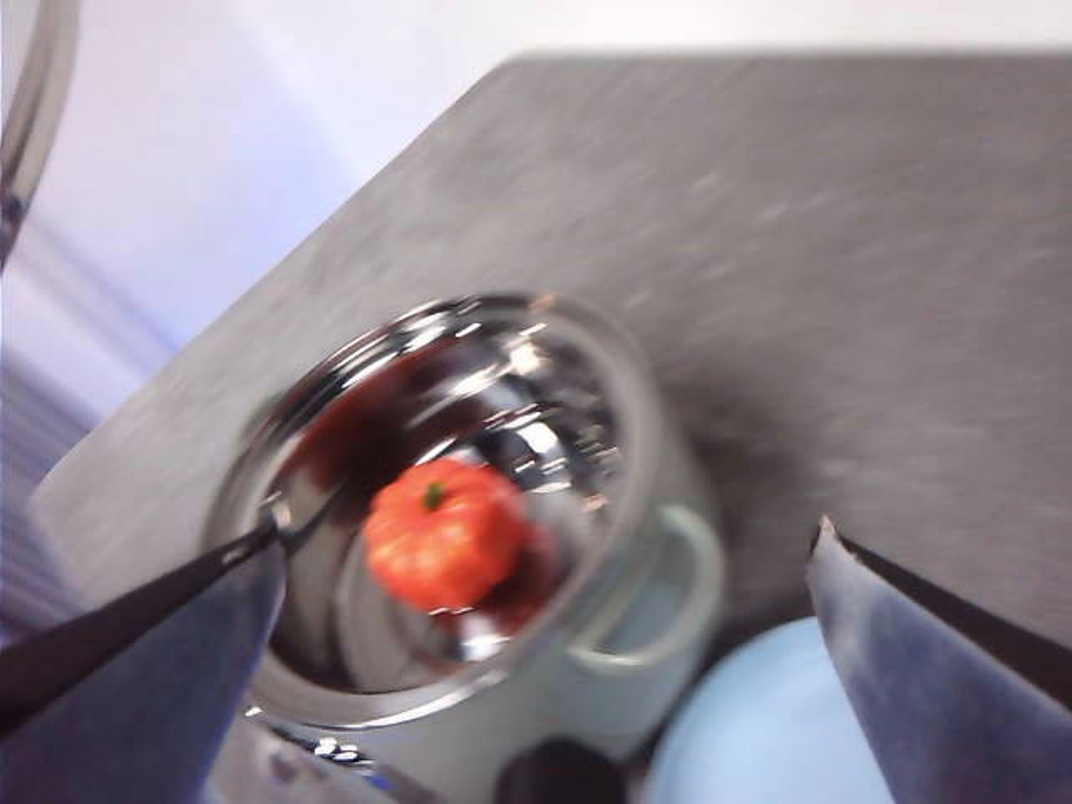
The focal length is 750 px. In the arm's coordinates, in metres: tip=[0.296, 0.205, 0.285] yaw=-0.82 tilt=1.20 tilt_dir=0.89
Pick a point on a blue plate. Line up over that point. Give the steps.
Blue plate: pixel (773, 721)
Spot straight below the gripper: below the picture
Offset right in the picture: about 0.034 m
Offset up in the picture: about -0.055 m, ignoring height (the point only appears above the landing spot because of the viewpoint)
Picture right, in the arm's axes = (cos(yaw), sin(yaw)) = (cos(-0.82), sin(-0.82)) = (0.682, -0.731)
Picture up, in the arm's axes = (-sin(yaw), cos(yaw)) = (0.731, 0.682)
Move = offset right * picture right + offset up * picture up = 0.034 * (0.682, -0.731) + (-0.055) * (0.731, 0.682) = (-0.017, -0.062) m
Goal = tip + move = (0.296, 0.205) + (-0.017, -0.062) = (0.279, 0.143) m
Length of the move = sqrt((-0.017)^2 + (-0.062)^2) = 0.064 m
Already lined up (within 0.02 m)? 0.064 >= 0.02, so no
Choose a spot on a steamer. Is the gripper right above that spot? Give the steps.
Steamer: pixel (503, 320)
Spot straight below the gripper: below the picture
Offset right in the picture: about -0.070 m
Offset up in the picture: about 0.250 m
Picture right, in the arm's axes = (cos(yaw), sin(yaw)) = (cos(-0.82), sin(-0.82)) = (0.682, -0.731)
Picture up, in the arm's axes = (-sin(yaw), cos(yaw)) = (0.731, 0.682)
Move = offset right * picture right + offset up * picture up = -0.070 * (0.682, -0.731) + 0.250 * (0.731, 0.682) = (0.135, 0.222) m
Goal = tip + move = (0.296, 0.205) + (0.135, 0.222) = (0.431, 0.427) m
Length of the move = sqrt(0.135^2 + 0.222^2) = 0.260 m
Lined up (within 0.02 m)? 0.260 >= 0.02, so no
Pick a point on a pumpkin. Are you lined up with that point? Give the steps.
Pumpkin: pixel (444, 533)
Spot straight below the gripper: below the picture
Offset right in the picture: about -0.106 m
Offset up in the picture: about 0.137 m
Picture right, in the arm's axes = (cos(yaw), sin(yaw)) = (cos(-0.82), sin(-0.82)) = (0.682, -0.731)
Picture up, in the arm's axes = (-sin(yaw), cos(yaw)) = (0.731, 0.682)
Move = offset right * picture right + offset up * picture up = -0.106 * (0.682, -0.731) + 0.137 * (0.731, 0.682) = (0.028, 0.171) m
Goal = tip + move = (0.296, 0.205) + (0.028, 0.171) = (0.324, 0.376) m
Length of the move = sqrt(0.028^2 + 0.171^2) = 0.173 m
Lined up (within 0.02 m)? 0.173 >= 0.02, so no
